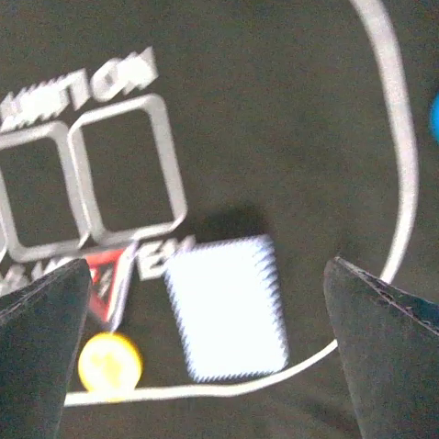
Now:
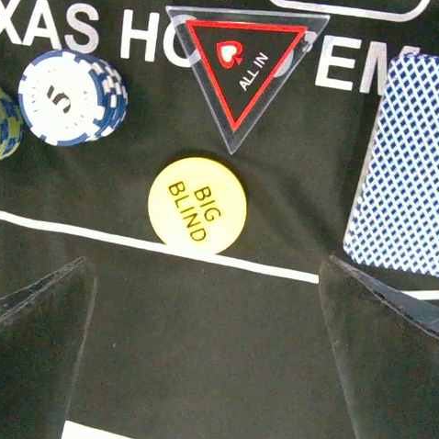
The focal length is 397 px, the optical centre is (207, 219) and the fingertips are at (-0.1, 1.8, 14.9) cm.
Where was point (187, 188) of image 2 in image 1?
[99, 357]
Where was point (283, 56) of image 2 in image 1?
[117, 271]
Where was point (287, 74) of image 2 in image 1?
[127, 277]
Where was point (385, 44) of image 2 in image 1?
[176, 238]
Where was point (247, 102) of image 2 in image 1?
[109, 300]
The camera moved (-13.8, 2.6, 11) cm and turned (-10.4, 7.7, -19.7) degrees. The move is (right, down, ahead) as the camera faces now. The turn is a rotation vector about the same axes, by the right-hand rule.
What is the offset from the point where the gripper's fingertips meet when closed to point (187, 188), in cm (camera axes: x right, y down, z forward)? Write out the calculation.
Match in image 1: (99, 357)
Lens distortion: small
Without the rotation = (99, 357) rotated by (10.4, -7.7, 19.7) degrees = (16, 233)
Shift in x = 16 − 187 = -171 px
Pixels from centre = 16 − 207 = -191 px
Depth = (focal length × move right − pixels from centre × move ahead) / shift = (397 × (-13.8) − (-191) × 11) / (-171) = (-5478.6 − (-2101)) / (-171) = -3377.6 / (-171) = 19.8 cm
Right of the camera = (x − centre x) × depth / focal length = (187 − 207) × 19.8 / 397 = -1.0 cm
Down from the camera = (y − centre y) × depth / focal length = (188 − 219) × 19.8 / 397 = -1.5 cm
From the fingertips = (right, down, depth) − fingertips = (-1.0, -1.5, 19.8) − (-0.1, 1.8, 14.9) = (-0.9, -3.3, 4.9) cm
Between the fingers? no
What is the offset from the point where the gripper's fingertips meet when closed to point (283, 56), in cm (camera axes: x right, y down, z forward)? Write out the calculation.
Match in image 1: (117, 271)
Lens distortion: small
Without the rotation = (117, 271) rotated by (10.4, -7.7, 19.7) degrees = (59, 156)
Shift in x = 59 − 283 = -224 px
Pixels from centre = 59 − 207 = -148 px
Depth = (focal length × move right − pixels from centre × move ahead) / shift = (397 × (-13.8) − (-148) × 11) / (-224) = (-5478.6 − (-1628)) / (-224) = -3850.6 / (-224) = 17.2 cm
Right of the camera = (x − centre x) × depth / focal length = (283 − 207) × 17.2 / 397 = 3.3 cm
Down from the camera = (y − centre y) × depth / focal length = (56 − 219) × 17.2 / 397 = -7.1 cm
From the fingertips = (right, down, depth) − fingertips = (3.3, -7.1, 17.2) − (-0.1, 1.8, 14.9) = (3.4, -8.9, 2.3) cm
Between the fingers? no
